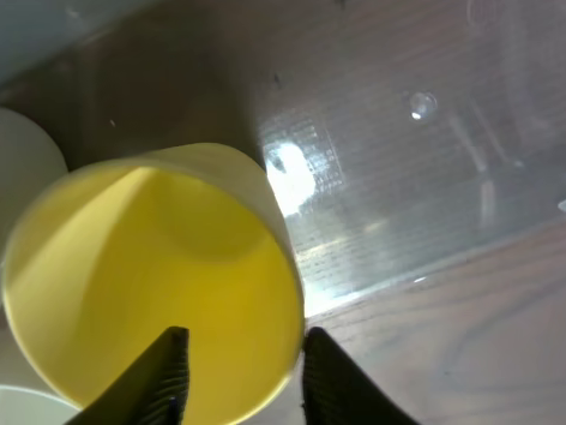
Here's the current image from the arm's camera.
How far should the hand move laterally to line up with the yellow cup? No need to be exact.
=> 3 cm left, more or less.
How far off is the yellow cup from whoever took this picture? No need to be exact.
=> Depth: 16 cm.
